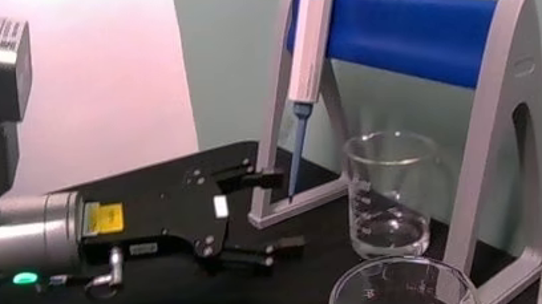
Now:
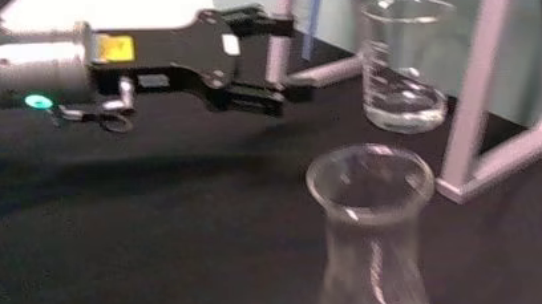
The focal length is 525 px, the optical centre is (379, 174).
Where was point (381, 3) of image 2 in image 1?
[363, 137]
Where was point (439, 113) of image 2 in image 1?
[422, 241]
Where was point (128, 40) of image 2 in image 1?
[118, 208]
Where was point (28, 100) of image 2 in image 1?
[15, 278]
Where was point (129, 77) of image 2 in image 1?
[119, 248]
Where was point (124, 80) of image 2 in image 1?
[114, 252]
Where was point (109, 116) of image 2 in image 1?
[97, 287]
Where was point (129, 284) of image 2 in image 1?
out of view
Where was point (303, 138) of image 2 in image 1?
[290, 276]
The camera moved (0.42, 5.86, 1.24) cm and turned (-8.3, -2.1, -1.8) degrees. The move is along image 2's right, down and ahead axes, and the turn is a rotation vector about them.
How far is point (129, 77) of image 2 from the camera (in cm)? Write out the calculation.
Match in image 1: (119, 248)
Lens distortion: small
With the camera's turn undone = (119, 248) rotated by (8.3, 2.1, 1.8) degrees = (144, 163)
Disparity in y = 163 − 77 = 86 px
Pixels from centre = 163 − 174 = -11 px
Depth = (focal length × move down − pixels from centre × move ahead) ÷ disparity = (525 × 5.86 − (-11) × 1.24) ÷ 86 = (3076.5 − (-13.64)) ÷ 86 = 3090.14 ÷ 86 = 35.9 cm
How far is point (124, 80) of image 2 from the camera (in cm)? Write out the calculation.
Match in image 1: (114, 252)
Lens distortion: small
With the camera's turn undone = (114, 252) rotated by (8.3, 2.1, 1.8) degrees = (139, 167)
Disparity in y = 167 − 80 = 87 px
Pixels from centre = 167 − 174 = -7 px
Depth = (focal length × move down − pixels from centre × move ahead) ÷ disparity = (525 × 5.86 − (-7) × 1.24) ÷ 87 = (3076.5 − (-8.68)) ÷ 87 = 3085.18 ÷ 87 = 35.5 cm
